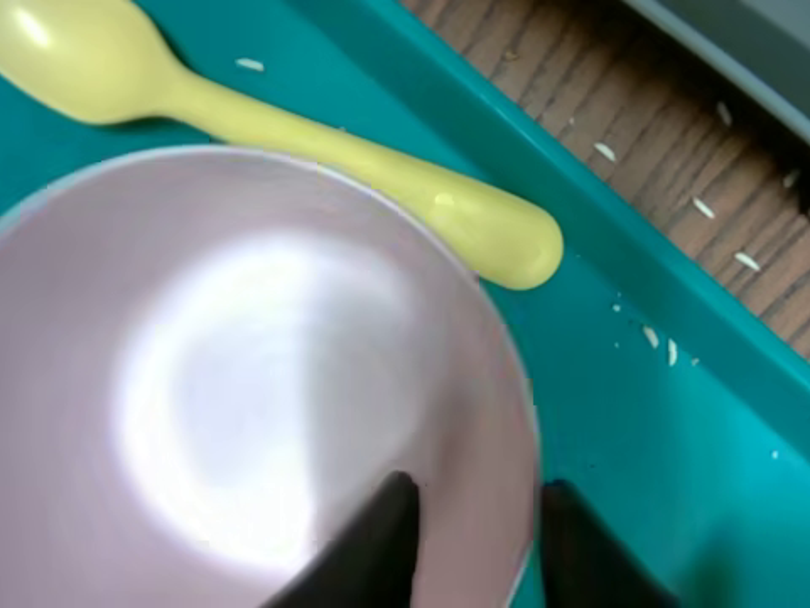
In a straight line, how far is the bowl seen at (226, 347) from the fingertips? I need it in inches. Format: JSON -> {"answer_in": 2.9}
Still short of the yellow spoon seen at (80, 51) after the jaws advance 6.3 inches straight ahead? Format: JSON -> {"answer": false}
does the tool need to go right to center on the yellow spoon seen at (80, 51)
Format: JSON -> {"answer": false}
